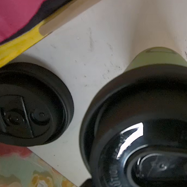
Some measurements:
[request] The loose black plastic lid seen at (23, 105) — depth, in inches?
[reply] 8.5
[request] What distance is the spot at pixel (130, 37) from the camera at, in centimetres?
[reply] 18.2
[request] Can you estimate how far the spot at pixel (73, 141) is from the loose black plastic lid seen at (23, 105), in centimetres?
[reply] 7.6
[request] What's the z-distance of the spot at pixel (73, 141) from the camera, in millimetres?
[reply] 259
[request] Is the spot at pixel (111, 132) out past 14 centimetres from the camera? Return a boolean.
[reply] False
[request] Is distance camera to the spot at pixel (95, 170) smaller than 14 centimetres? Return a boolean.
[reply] True
